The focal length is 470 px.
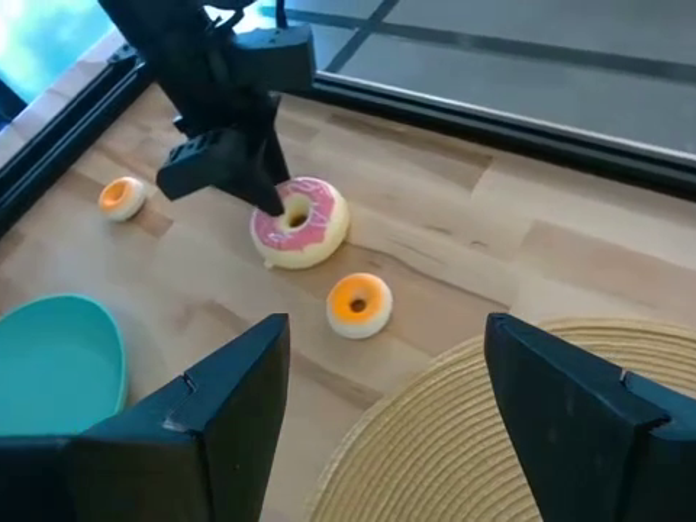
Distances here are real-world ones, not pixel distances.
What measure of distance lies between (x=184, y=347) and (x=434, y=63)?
1.71 meters

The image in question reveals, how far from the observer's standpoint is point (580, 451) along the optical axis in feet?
0.23

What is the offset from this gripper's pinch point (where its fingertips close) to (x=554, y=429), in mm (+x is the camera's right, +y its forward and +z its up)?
(23, -31, -10)

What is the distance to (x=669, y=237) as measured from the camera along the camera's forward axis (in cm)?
31.5

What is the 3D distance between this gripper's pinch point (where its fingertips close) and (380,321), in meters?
0.23

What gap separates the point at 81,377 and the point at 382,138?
333mm

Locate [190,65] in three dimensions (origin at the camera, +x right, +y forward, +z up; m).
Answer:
(-0.101, 0.302, 0.125)

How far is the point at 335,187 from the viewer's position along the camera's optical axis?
0.42m

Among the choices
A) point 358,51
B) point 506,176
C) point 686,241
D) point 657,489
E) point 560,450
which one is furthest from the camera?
point 358,51

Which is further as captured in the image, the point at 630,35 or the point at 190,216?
the point at 630,35

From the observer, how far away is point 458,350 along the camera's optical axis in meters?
0.32

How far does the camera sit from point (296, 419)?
32.7cm

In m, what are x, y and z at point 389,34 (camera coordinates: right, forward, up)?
(0.174, 1.971, 0.953)

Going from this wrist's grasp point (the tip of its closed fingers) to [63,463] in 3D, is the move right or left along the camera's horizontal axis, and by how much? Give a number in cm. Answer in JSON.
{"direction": "left", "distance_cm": 3.2}

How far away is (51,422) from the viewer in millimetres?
381

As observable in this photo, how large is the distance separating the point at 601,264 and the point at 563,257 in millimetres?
24

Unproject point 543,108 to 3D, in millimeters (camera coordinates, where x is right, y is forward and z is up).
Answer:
(640, 1535, 502)

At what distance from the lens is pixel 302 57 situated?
305 mm

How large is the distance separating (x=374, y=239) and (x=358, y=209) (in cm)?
3.6

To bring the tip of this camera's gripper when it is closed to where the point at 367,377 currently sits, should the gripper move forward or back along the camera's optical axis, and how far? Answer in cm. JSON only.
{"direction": "forward", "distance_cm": 21.9}

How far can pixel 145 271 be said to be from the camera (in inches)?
17.28

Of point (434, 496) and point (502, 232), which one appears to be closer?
point (434, 496)

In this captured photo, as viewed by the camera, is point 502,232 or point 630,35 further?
point 630,35

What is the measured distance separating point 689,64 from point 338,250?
1.64 m

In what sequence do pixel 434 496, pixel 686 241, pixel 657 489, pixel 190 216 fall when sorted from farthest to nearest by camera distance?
pixel 190 216 > pixel 686 241 > pixel 434 496 > pixel 657 489

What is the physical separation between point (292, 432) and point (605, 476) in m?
0.28

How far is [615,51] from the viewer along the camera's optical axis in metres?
1.58
